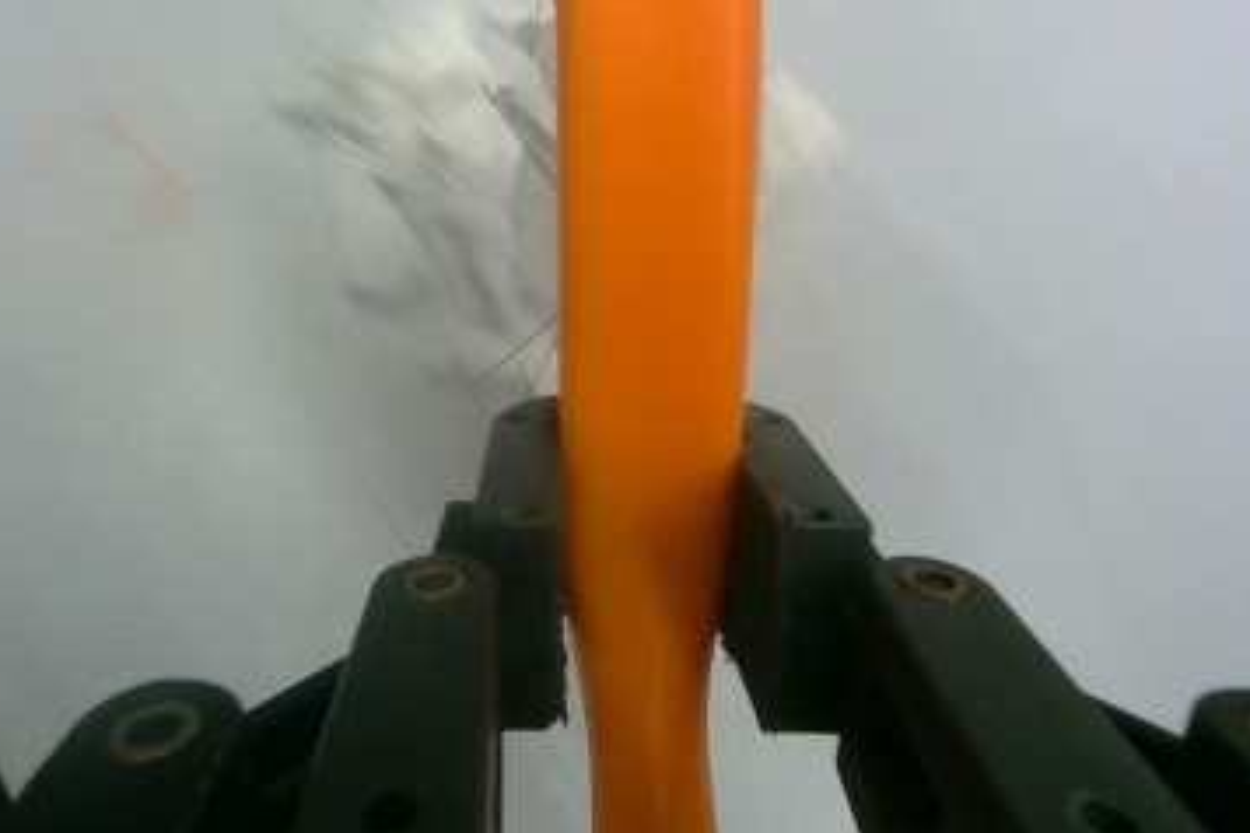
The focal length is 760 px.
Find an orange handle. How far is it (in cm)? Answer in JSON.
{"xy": [660, 57], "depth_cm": 7.9}
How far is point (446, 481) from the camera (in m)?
0.21
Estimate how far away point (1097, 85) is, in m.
0.26
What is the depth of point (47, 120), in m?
0.23
